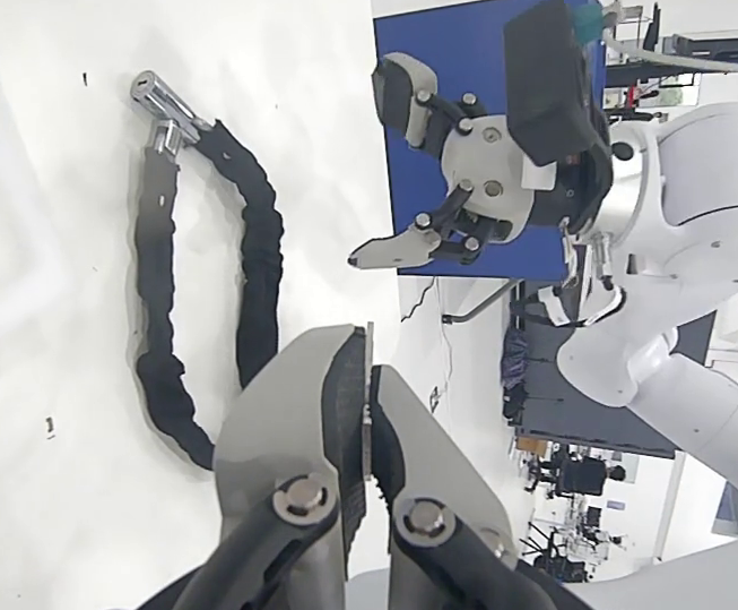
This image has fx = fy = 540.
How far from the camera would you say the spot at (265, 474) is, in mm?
98 millimetres
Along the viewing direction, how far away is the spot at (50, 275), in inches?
9.4 inches
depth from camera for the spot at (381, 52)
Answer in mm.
868 millimetres
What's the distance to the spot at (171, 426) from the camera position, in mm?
338 millimetres
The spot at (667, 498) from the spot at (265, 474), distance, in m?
5.790 metres
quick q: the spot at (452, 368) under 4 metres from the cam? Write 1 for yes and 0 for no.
1
